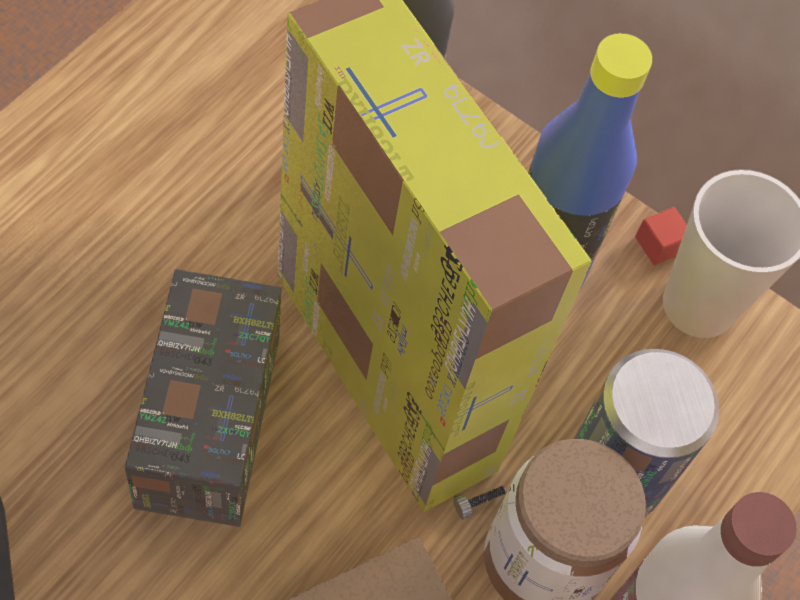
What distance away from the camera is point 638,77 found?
737mm

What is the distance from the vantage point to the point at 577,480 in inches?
29.60

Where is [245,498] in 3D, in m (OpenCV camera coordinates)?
(-0.094, 0.121, 0.840)

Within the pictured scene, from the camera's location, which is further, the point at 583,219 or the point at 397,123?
the point at 583,219

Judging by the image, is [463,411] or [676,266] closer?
[463,411]

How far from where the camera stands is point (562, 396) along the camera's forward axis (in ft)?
2.955

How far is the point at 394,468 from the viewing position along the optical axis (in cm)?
86.6

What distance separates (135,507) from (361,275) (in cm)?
21.0

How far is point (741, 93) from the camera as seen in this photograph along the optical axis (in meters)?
1.315

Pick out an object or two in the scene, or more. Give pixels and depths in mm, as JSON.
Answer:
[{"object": "bottle", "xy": [594, 143], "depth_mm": 786}, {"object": "jar", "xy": [565, 523], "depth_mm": 740}]

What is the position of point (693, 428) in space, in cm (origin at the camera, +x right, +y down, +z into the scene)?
(16.2, 7.1, 76.4)

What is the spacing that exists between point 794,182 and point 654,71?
0.176 m

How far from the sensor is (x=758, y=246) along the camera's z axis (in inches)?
35.46

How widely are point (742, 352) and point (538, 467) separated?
241 mm

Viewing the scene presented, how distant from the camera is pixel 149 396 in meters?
0.794

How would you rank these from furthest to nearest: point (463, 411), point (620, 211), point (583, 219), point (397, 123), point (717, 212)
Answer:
1. point (620, 211)
2. point (717, 212)
3. point (583, 219)
4. point (463, 411)
5. point (397, 123)

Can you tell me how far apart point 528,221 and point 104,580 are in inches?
14.04

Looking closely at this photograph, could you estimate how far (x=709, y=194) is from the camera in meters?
0.864
